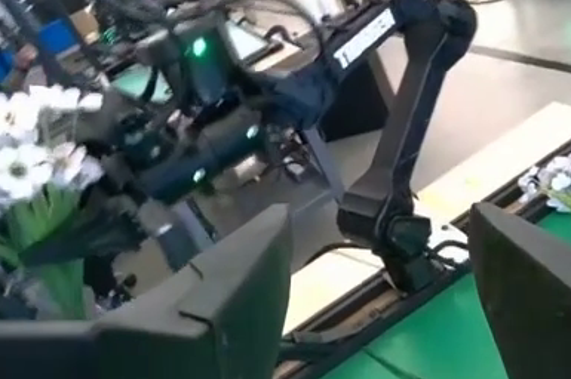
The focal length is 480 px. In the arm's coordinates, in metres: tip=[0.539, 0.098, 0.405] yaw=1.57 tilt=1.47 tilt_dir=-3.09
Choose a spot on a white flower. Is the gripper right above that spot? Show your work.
White flower: at (9, 111)
Spot straight below the gripper: below the picture
Gap right in the picture ≈ -0.243 m
Gap up in the picture ≈ 0.218 m
Picture right, in the arm's axes = (cos(yaw), sin(yaw)) = (cos(1.57), sin(1.57)) = (0.001, 1.000)
Picture up, in the arm's axes = (-sin(yaw), cos(yaw)) = (-1.000, 0.001)
Move = gap right × picture right + gap up × picture up = -0.243 × (0.001, 1.000) + 0.218 × (-1.000, 0.001) = (-0.218, -0.243) m
New position = tip + move = (0.539, 0.098) + (-0.218, -0.243) = (0.321, -0.145) m
Length of the move = √((-0.218)² + (-0.243)²) = 0.326 m
Lined up (within 0.02 m)? 0.326 ≥ 0.02, so no
